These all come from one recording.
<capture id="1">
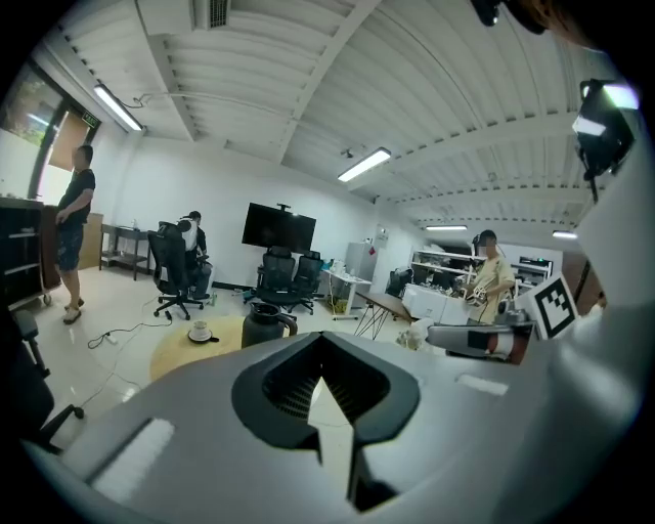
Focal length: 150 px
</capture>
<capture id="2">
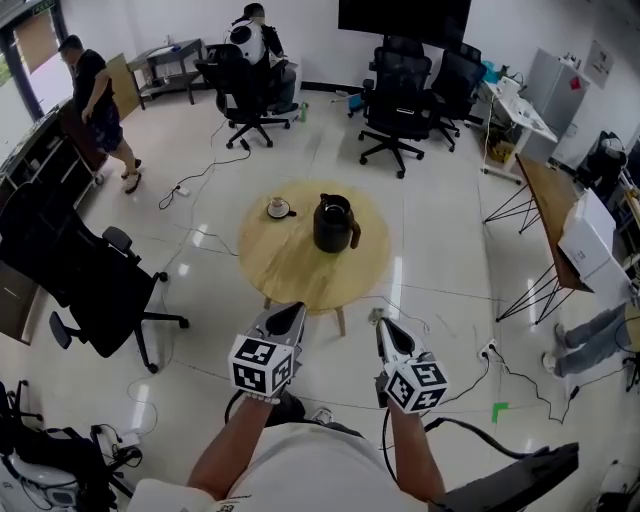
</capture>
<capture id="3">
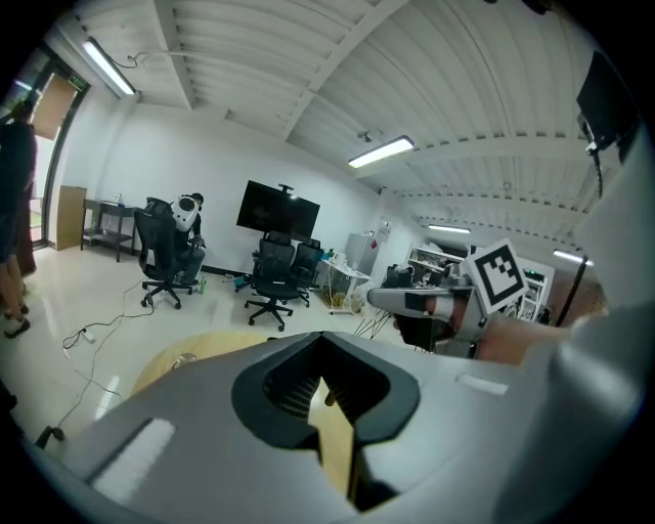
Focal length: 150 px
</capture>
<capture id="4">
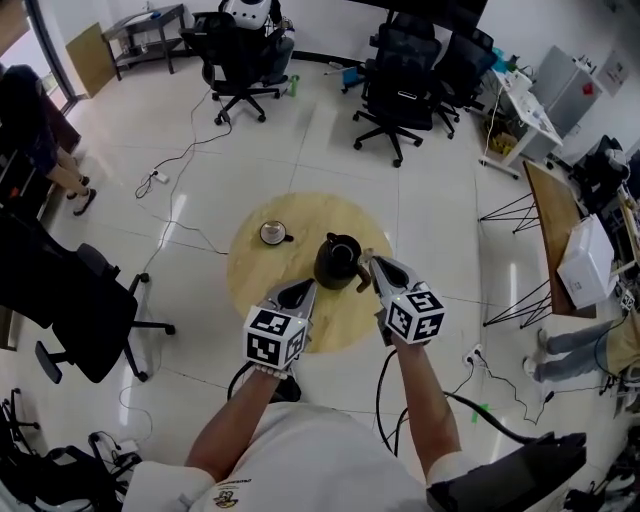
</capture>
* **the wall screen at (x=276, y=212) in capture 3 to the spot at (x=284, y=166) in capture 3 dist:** 105cm
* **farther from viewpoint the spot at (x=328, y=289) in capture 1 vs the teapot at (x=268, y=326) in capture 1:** the spot at (x=328, y=289) in capture 1
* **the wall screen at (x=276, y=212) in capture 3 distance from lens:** 228cm
